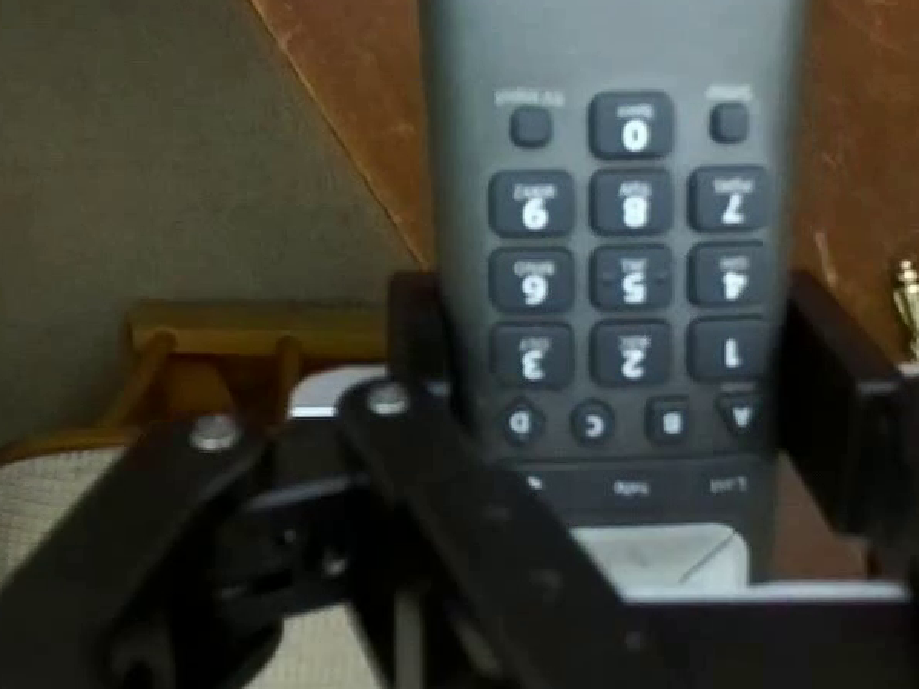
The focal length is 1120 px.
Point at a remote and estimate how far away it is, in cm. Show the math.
Location: (609, 45)
Opposite edges: (438, 258), (786, 258)
Apparent size = 786 − 438 = 348 px
True size ≈ 4.6 cm
Distance = focal length × true size / apparent size = 1120 × 4.6 / 348 = 14.8 cm
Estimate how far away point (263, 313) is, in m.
1.049
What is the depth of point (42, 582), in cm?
9.5
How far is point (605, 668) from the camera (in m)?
0.076
